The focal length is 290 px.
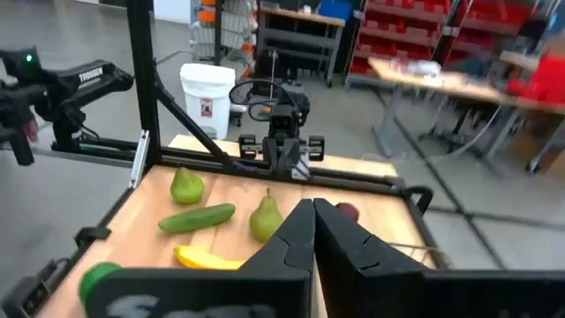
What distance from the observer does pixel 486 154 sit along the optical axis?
305.4 centimetres

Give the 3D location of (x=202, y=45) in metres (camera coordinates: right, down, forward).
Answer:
(-0.726, -1.033, 2.554)

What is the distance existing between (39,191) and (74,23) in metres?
4.348

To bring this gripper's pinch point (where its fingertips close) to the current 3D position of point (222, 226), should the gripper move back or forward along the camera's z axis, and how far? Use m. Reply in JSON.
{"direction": "forward", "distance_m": 0.536}

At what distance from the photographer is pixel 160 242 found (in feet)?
1.914

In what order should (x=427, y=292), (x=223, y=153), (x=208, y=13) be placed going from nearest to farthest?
1. (x=427, y=292)
2. (x=223, y=153)
3. (x=208, y=13)

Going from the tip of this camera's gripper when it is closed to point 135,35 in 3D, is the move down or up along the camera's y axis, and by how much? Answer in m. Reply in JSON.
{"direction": "up", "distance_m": 0.291}

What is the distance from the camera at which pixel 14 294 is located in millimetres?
405

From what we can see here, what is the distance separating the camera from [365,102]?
163.10 inches

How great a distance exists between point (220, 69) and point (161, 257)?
2.081m

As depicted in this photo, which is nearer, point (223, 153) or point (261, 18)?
point (223, 153)

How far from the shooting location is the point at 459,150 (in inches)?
121.54

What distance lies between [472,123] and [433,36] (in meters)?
1.453

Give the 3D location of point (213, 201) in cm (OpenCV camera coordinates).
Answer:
(-17.4, 10.2, 70.8)

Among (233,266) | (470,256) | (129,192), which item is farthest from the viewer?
(470,256)

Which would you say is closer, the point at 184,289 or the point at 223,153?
the point at 184,289

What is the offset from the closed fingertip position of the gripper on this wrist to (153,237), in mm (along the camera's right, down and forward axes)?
(-282, 140, 482)

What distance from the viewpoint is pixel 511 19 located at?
152.73 inches

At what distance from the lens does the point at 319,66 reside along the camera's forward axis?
4.368 meters

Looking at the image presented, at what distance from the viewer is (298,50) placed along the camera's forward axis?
4.150 meters

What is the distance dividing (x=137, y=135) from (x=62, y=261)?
2115mm

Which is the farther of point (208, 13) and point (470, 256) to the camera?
point (208, 13)

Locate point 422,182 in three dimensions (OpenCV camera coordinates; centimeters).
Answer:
(123.5, 19.3, 253.1)

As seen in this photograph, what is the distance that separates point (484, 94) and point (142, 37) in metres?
2.725

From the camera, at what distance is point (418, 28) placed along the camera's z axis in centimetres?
392.5

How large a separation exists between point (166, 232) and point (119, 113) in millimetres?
2553

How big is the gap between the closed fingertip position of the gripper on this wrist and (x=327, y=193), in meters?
0.704
